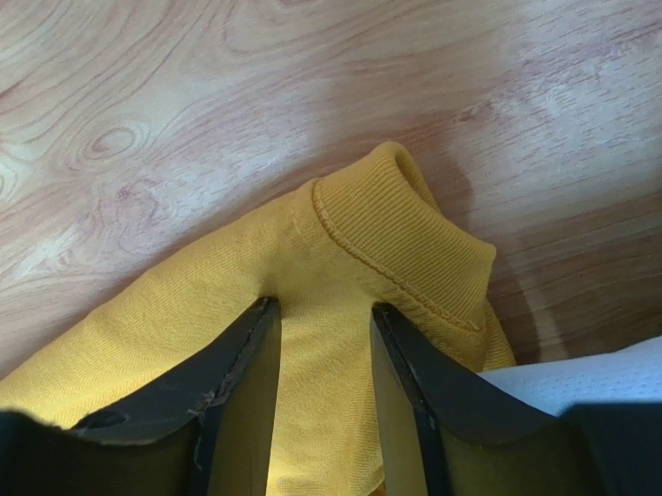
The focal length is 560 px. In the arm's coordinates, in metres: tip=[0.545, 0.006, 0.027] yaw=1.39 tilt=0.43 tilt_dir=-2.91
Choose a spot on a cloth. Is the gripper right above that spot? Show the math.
Cloth: pixel (345, 246)
Going straight down, the gripper lands at: (322, 310)
Gap right in the image ≈ 0.008 m
Gap up in the image ≈ 0.027 m
Image right, in the arm's axes = (cos(yaw), sin(yaw)) = (cos(1.39), sin(1.39)) = (0.180, 0.984)
Image up, in the arm's axes = (-sin(yaw), cos(yaw)) = (-0.984, 0.180)
Move = gap right * image right + gap up * image up = 0.008 * (0.180, 0.984) + 0.027 * (-0.984, 0.180) = (-0.025, 0.013) m
New position = tip + move = (0.545, 0.006) + (-0.025, 0.013) = (0.520, 0.019) m
Length of the move = sqrt((-0.025)^2 + 0.013^2) = 0.028 m
Lined up (within 0.02 m)? 0.028 >= 0.02, so no
